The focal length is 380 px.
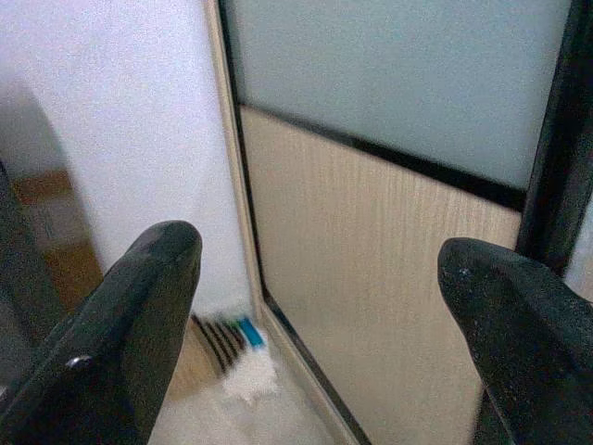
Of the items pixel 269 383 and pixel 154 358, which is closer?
pixel 154 358

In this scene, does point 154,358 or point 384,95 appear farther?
point 384,95

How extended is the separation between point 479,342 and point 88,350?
0.251ft

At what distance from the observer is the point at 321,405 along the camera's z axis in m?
0.860

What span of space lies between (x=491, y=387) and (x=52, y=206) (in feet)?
3.321

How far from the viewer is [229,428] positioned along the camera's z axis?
0.908 metres

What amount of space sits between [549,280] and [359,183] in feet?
1.469

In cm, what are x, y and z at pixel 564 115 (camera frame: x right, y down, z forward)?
(17.7, -7.2, 25.0)

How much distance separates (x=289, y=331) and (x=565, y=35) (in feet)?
2.916

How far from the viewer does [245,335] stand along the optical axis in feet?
3.704

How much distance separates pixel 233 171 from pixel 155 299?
97.7 centimetres

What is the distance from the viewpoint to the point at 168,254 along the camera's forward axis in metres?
0.080

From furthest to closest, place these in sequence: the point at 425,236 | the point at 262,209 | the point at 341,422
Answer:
1. the point at 262,209
2. the point at 341,422
3. the point at 425,236

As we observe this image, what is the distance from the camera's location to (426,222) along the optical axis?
1.335ft

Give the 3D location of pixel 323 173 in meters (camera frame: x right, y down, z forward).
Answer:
(0.039, -0.080, 0.602)

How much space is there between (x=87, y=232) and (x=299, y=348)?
0.604 m

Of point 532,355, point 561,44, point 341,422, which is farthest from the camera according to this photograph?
point 341,422

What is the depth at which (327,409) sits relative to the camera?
2.722 ft

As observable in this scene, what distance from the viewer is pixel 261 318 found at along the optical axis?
3.813 ft

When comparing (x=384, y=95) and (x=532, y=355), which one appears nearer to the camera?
(x=532, y=355)

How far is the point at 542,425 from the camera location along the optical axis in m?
0.064

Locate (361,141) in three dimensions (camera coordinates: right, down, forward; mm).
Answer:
(81, -107, 490)

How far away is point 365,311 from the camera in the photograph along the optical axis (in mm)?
584
